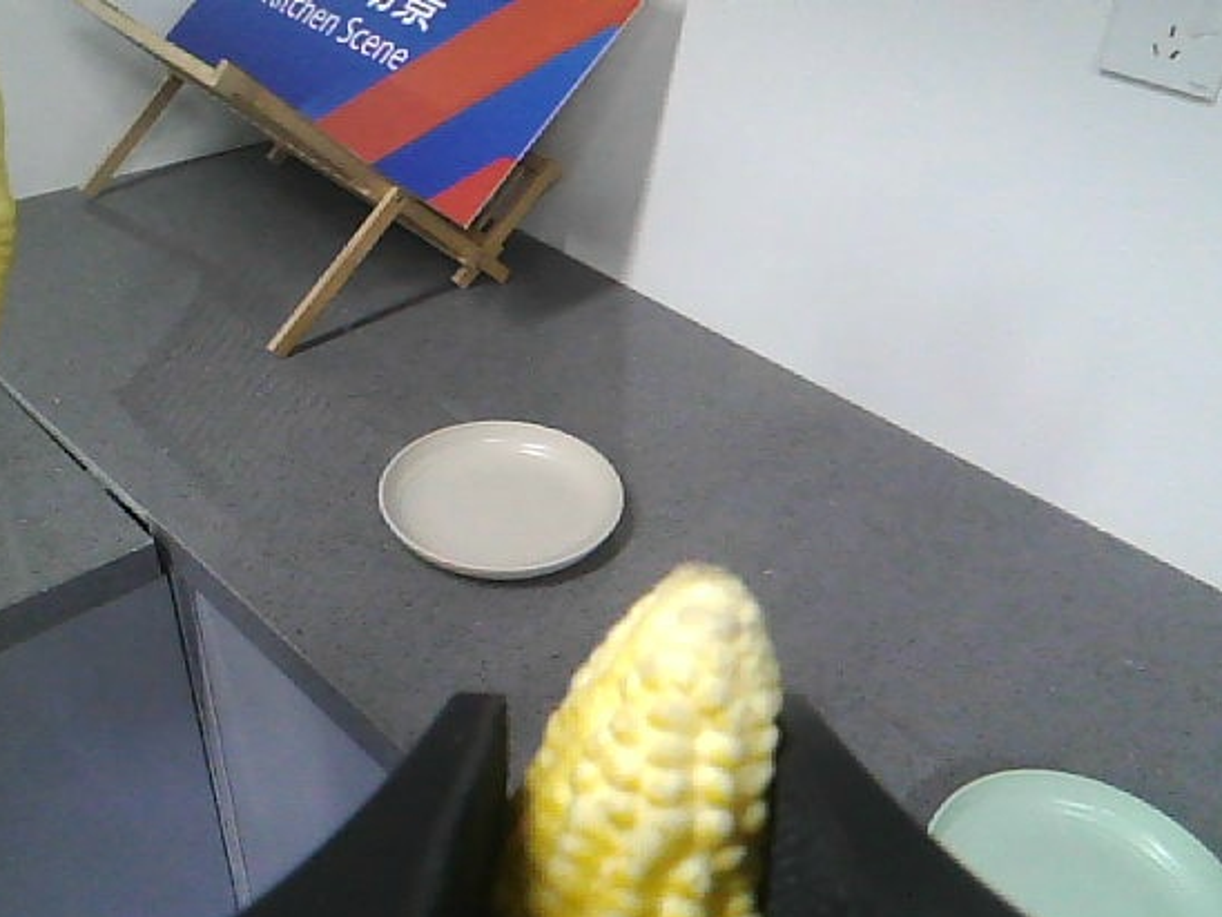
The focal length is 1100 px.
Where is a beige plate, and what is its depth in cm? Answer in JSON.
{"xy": [502, 498], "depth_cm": 87.7}
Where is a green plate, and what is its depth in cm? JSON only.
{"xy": [1102, 904], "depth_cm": 62.6}
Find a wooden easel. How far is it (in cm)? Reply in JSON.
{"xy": [369, 184], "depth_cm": 101.4}
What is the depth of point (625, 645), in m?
0.105
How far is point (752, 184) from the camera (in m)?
1.050
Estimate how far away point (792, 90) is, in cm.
98.8
